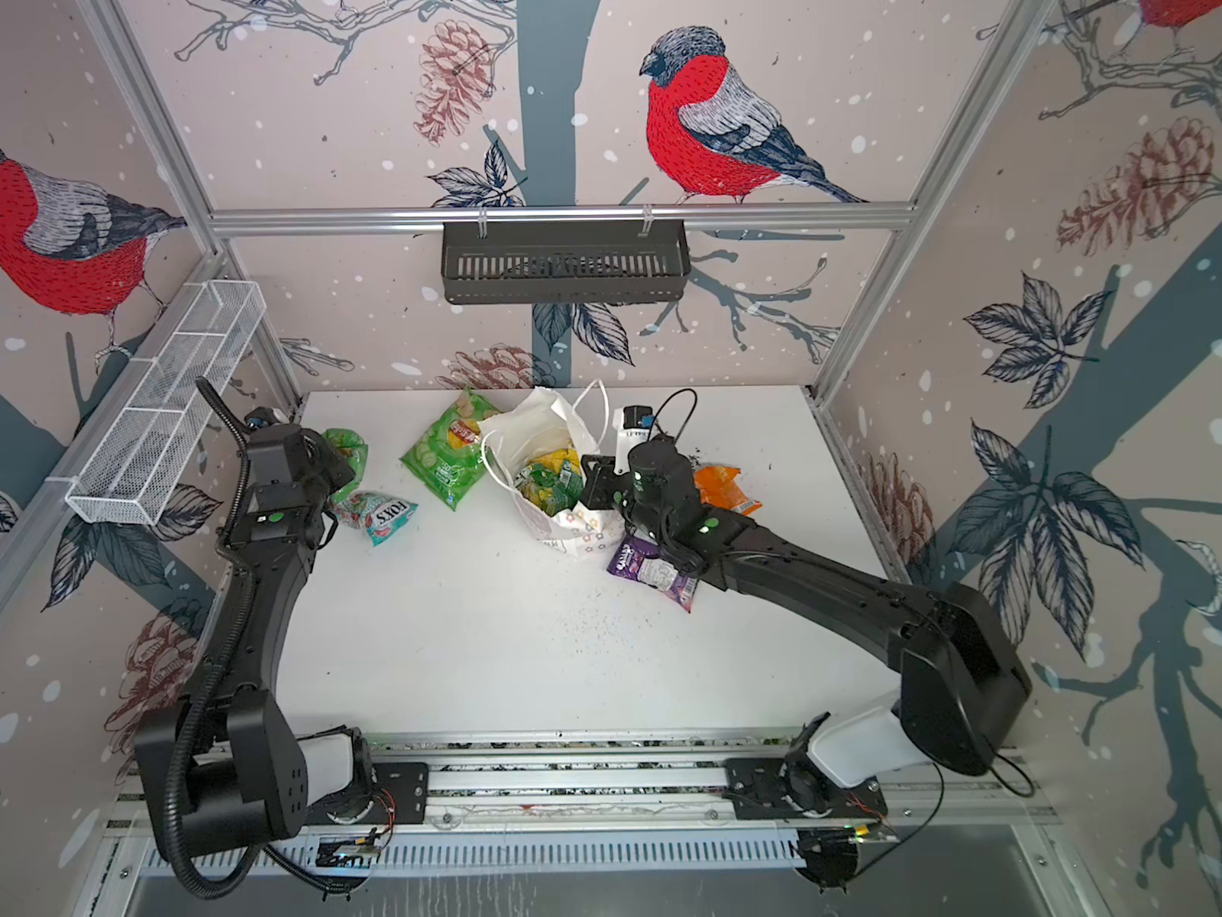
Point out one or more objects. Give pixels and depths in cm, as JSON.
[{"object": "horizontal aluminium frame bar", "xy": [477, 215], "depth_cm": 91.4}, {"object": "black hanging wire basket", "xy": [482, 266], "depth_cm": 94.8}]
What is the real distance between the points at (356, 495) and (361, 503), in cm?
4.9
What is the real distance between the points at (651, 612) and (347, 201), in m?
0.857
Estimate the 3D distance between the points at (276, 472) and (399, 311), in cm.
58.0
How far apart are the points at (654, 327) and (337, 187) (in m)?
0.650
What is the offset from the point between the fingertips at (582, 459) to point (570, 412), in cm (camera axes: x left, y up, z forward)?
1.8, 7.1, 0.3
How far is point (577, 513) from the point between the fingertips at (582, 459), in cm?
8.2
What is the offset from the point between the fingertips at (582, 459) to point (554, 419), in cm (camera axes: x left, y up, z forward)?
4.0, 6.2, 4.3
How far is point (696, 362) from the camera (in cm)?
121.6
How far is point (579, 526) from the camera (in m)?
0.788
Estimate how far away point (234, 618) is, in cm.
47.7
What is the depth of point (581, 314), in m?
1.129
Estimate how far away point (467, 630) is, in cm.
89.8
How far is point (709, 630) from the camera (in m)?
0.885
